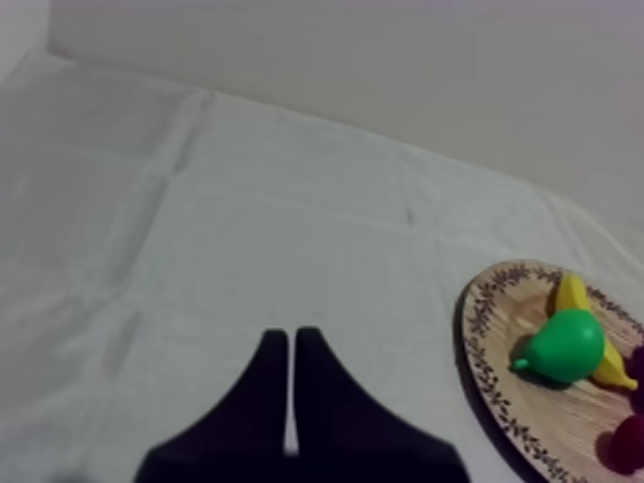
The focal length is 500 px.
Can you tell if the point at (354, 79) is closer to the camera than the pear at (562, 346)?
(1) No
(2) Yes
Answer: 1
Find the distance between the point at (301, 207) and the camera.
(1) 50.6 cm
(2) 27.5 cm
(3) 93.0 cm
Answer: 1
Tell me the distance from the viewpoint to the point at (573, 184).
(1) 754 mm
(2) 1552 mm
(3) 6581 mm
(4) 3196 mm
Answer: 1
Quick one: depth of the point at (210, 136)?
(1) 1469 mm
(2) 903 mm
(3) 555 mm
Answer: 3
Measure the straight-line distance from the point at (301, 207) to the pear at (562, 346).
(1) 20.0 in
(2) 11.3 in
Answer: 2
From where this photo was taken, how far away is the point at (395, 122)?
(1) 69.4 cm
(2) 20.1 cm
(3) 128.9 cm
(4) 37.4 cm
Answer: 1
